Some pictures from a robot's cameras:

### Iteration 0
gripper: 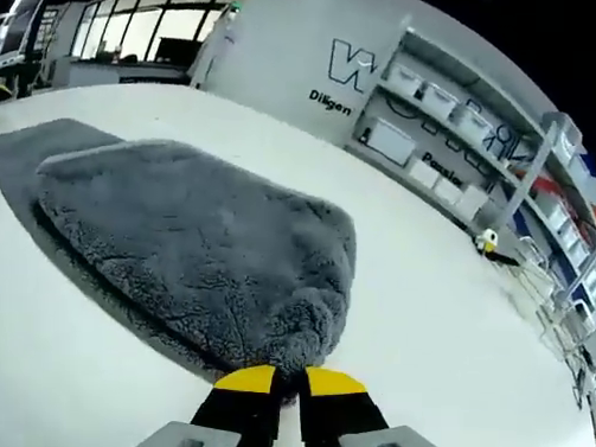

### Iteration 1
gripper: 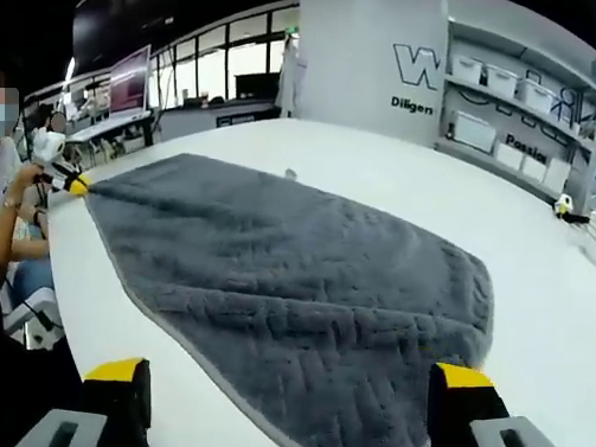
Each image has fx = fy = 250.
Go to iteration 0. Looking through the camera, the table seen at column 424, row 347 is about 187 millimetres away.
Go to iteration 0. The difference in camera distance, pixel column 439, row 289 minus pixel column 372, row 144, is -1743 millimetres.
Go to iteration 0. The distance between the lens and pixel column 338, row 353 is 147 millimetres.
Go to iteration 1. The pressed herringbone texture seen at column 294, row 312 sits 186 millimetres from the camera.
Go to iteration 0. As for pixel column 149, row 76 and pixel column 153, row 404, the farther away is pixel column 149, row 76.
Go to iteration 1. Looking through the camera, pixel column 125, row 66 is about 644 millimetres away.
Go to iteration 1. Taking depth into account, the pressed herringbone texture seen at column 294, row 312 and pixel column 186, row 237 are 170 millimetres apart.
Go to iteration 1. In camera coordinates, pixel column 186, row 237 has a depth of 280 millimetres.
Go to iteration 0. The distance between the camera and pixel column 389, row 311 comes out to 211 millimetres.
